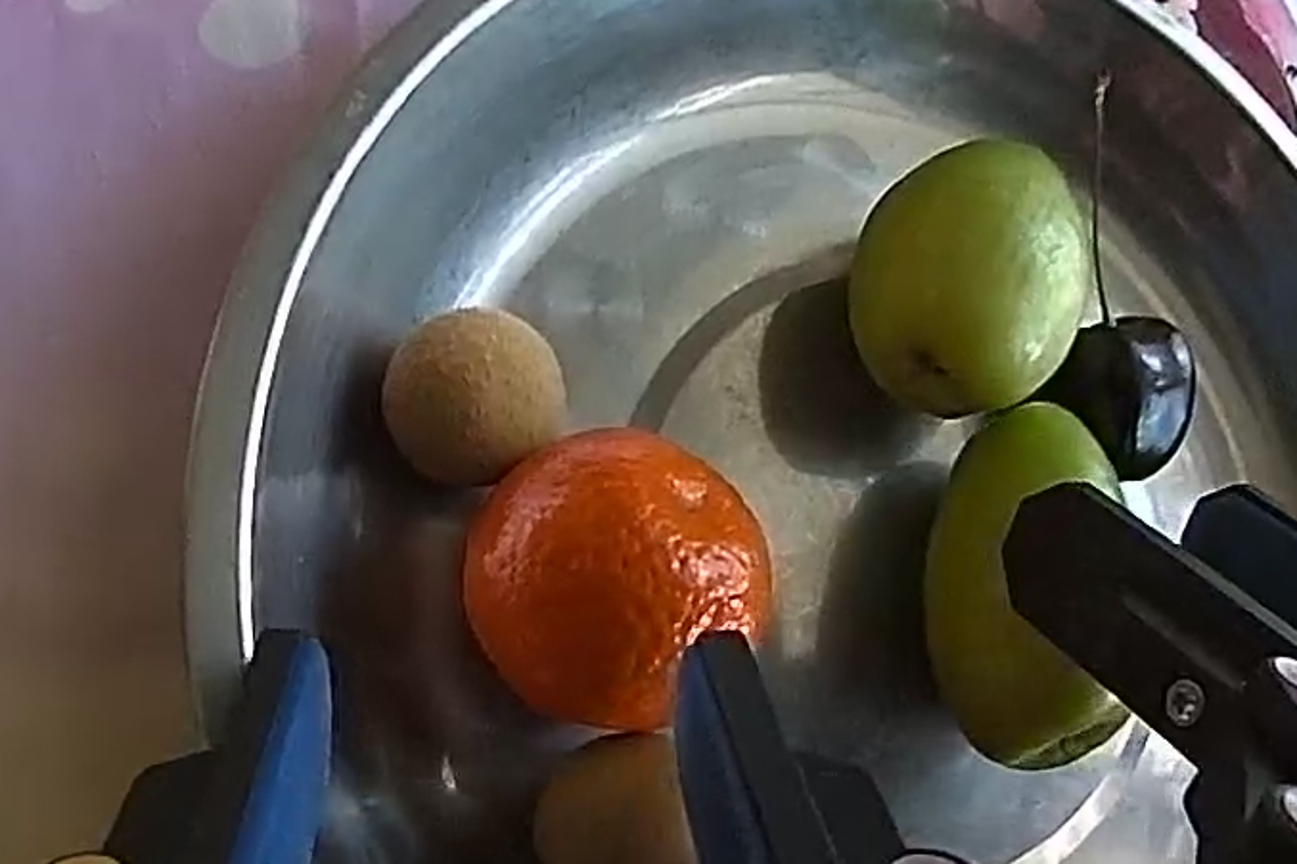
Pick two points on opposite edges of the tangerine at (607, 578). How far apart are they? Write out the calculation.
True span: about 3.8 cm
Endpoints: (502, 674), (721, 476)
Span in the image = sqrt((721 - 502)^2 + (674 - 476)^2) = 295 px
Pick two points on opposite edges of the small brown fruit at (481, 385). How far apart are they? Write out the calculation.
True span: about 2.5 cm
Endpoints: (395, 444), (547, 341)
Span in the image = sqrt((547 - 395)^2 + (444 - 341)^2) = 184 px
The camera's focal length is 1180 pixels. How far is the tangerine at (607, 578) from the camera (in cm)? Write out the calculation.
Distance = focal length * true span / span in the image = 1180 * 3.8 / 295 = 15.2 cm
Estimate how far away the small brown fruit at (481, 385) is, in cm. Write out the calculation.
Distance = focal length * true span / span in the image = 1180 * 2.5 / 184 = 16.0 cm
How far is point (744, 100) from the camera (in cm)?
20.3
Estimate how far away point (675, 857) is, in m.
0.140
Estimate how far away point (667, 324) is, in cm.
19.1
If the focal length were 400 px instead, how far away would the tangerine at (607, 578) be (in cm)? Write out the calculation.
Distance = focal length * true span / span in the image = 400 * 3.8 / 295 = 5.2 cm
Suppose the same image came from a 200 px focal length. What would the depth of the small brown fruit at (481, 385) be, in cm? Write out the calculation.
Distance = focal length * true span / span in the image = 200 * 2.5 / 184 = 2.7 cm
